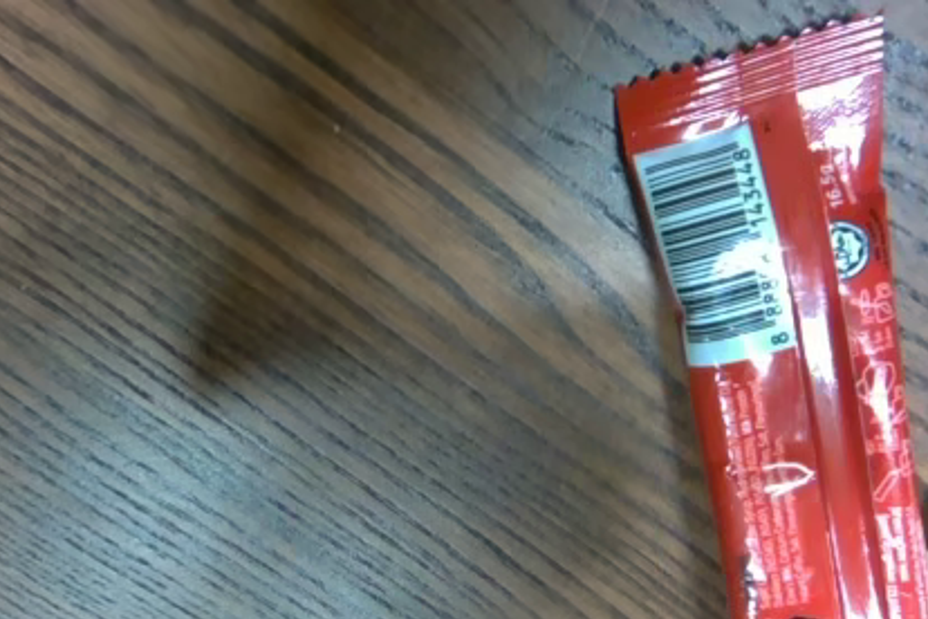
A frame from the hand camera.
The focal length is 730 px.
- Poking the white barcode so it moves away from the image's vertical centre line: left or right side? Answer in JSON.
- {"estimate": "left"}
- To get the white barcode out of the picture by the longest sideways route, do I slide it right or left? Answer in JSON.
- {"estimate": "left"}
